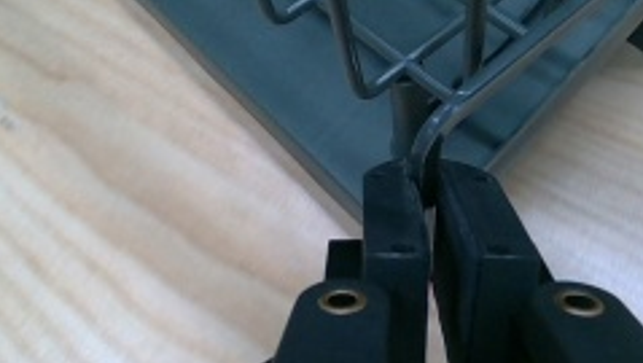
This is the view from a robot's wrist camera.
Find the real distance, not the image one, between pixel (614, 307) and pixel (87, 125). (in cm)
15.5

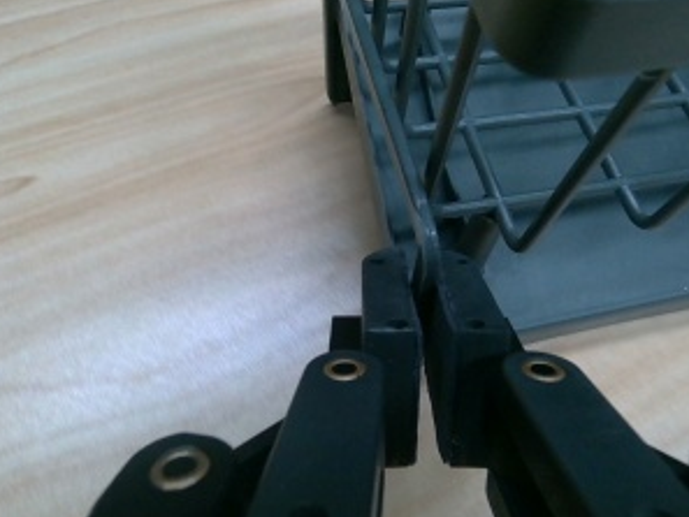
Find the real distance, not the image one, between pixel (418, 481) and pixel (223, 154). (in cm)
10.9

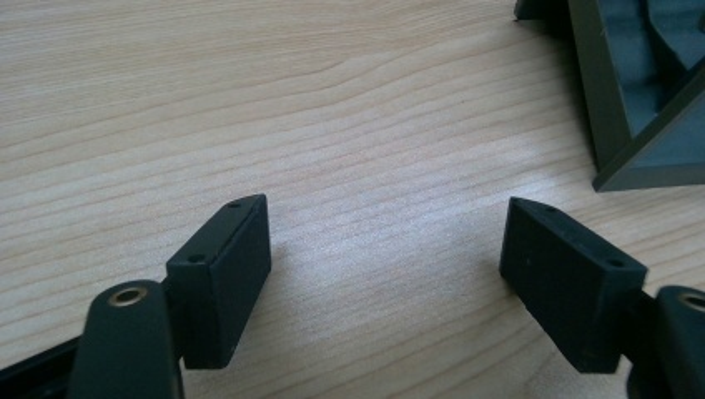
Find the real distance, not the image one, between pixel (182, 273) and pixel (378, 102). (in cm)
10.2

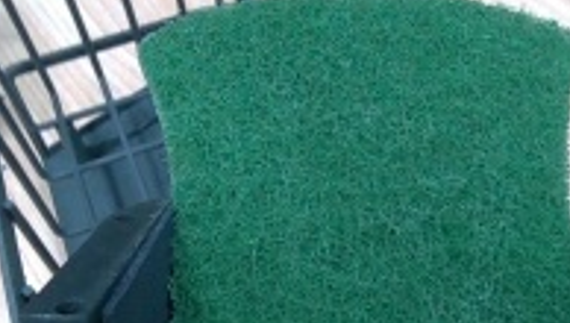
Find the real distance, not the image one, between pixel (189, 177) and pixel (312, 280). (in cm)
2.4

